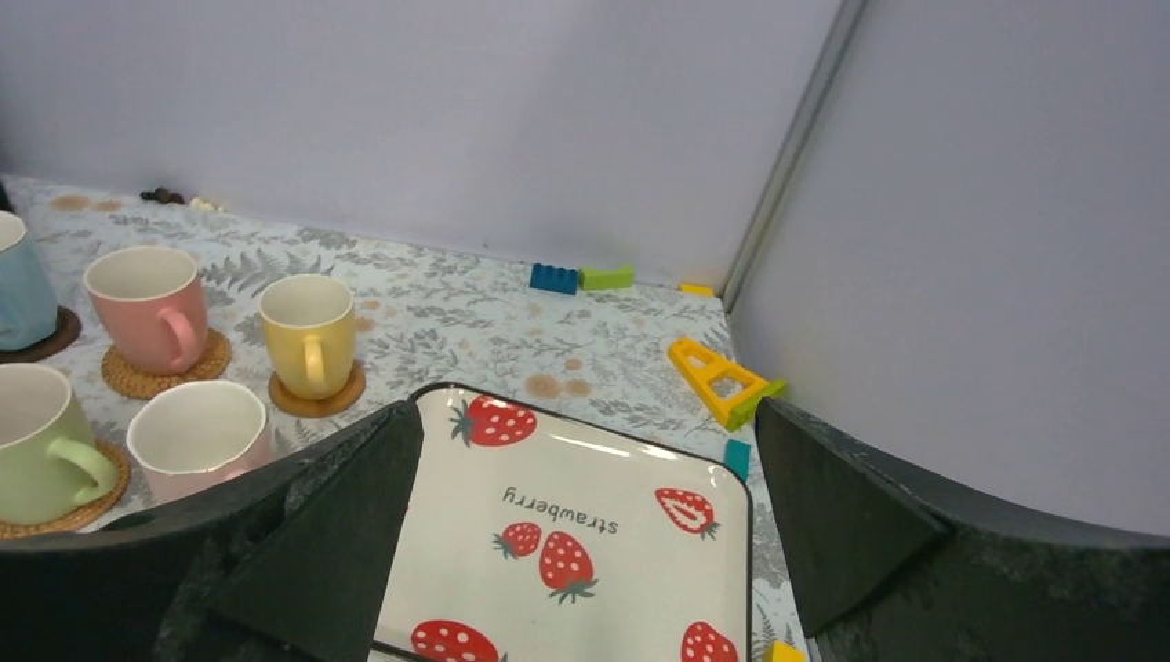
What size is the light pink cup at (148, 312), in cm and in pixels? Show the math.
Real size: about 11.9 cm
Opposite edges: (135, 248), (162, 374)
Apparent size = sqrt((162 - 135)^2 + (374 - 248)^2) = 129 px
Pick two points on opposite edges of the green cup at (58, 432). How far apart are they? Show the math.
Real size: about 11.0 cm
Opposite edges: (58, 371), (58, 516)
Apparent size = 516 - 371 = 145 px
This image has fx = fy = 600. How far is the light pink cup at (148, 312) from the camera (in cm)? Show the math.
Distance from the camera = focal length * real size / apparent size = 600 * 11.9 / 129 = 55.3 cm
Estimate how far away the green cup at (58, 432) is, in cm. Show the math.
Distance from the camera = focal length * real size / apparent size = 600 * 11.0 / 145 = 45.5 cm
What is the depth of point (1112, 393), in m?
0.326
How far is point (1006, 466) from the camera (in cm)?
38.5
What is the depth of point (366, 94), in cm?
71.2
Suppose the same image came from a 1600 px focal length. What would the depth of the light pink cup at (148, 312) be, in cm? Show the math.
Distance from the camera = focal length * real size / apparent size = 1600 * 11.9 / 129 = 147.6 cm
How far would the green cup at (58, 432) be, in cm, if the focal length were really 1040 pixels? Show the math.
Distance from the camera = focal length * real size / apparent size = 1040 * 11.0 / 145 = 78.9 cm
